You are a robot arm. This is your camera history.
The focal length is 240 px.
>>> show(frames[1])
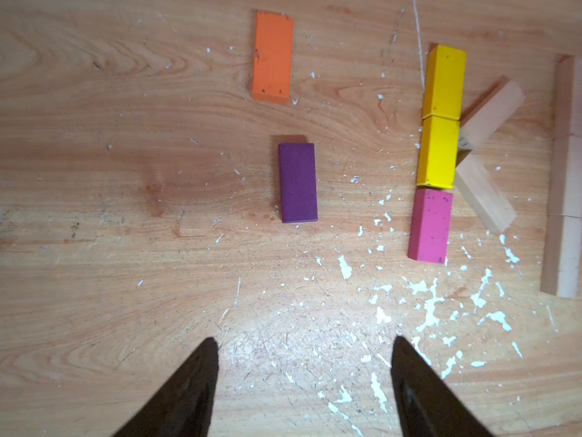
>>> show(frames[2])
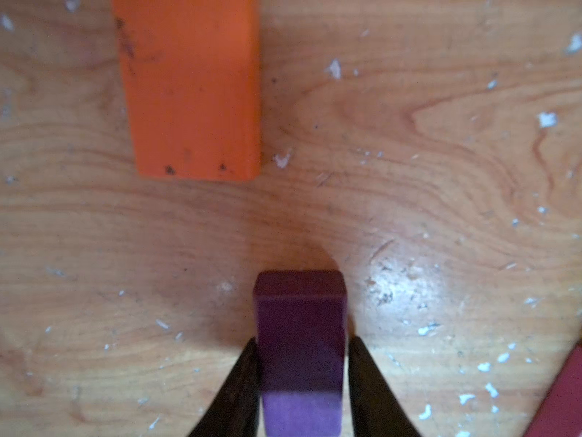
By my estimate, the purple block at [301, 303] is seventy-five millimetres from the camera.
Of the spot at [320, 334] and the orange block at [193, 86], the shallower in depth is the orange block at [193, 86].
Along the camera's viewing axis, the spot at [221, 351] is ninety-nine millimetres out.
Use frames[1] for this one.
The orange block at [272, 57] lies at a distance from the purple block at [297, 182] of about ninety-four millimetres.
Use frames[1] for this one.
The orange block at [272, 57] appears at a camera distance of one hundred ninety millimetres.
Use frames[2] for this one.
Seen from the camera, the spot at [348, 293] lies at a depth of eighty-eight millimetres.
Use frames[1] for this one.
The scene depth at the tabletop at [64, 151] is one hundred eighty-eight millimetres.
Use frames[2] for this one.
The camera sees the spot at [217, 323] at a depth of ninety-four millimetres.
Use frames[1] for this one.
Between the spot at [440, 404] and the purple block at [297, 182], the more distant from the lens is the purple block at [297, 182].
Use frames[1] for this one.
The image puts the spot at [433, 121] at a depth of two hundred nine millimetres.
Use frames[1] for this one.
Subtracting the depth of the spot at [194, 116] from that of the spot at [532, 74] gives thirty-five millimetres.
